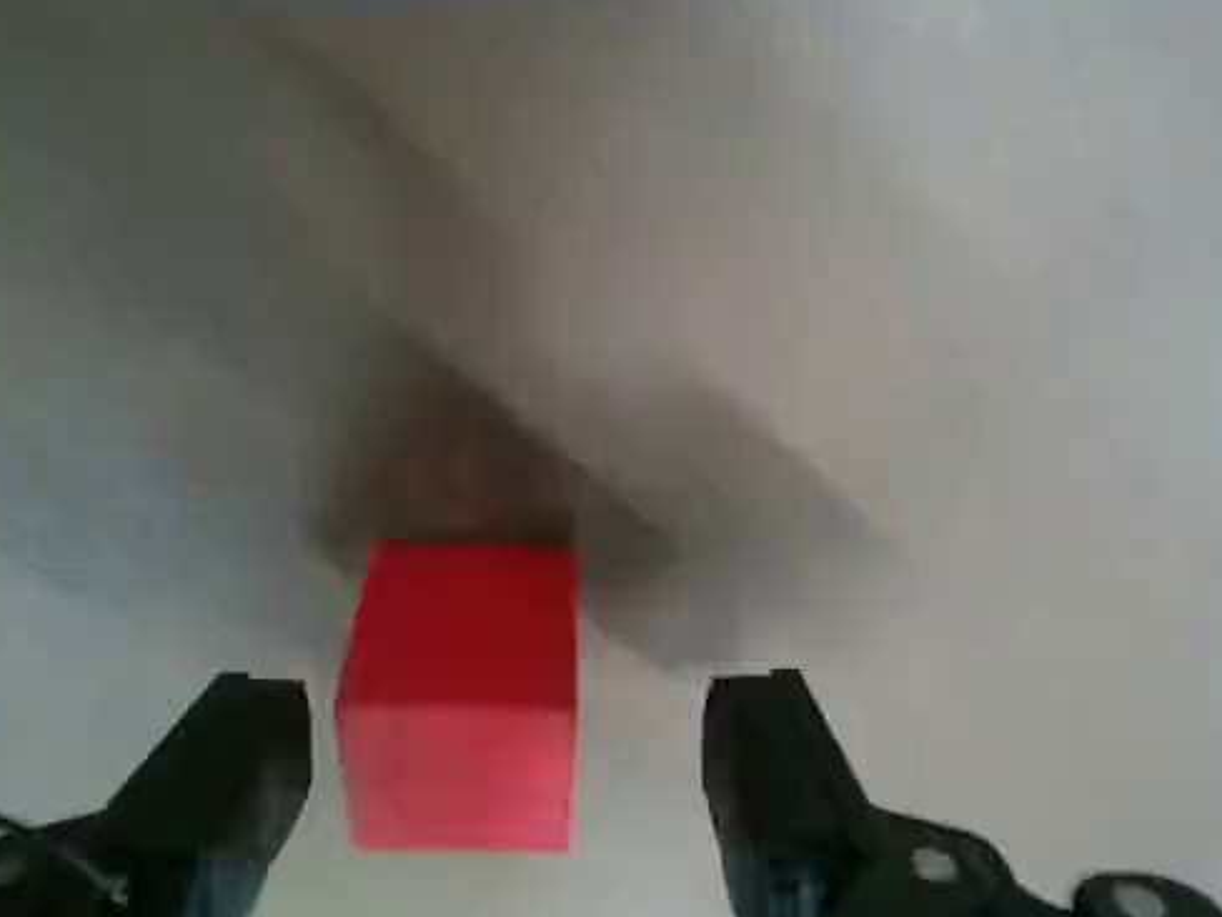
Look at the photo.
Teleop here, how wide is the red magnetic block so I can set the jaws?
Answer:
0.032 m or so.
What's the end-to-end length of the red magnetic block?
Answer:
Somewhere around 0.046 m.
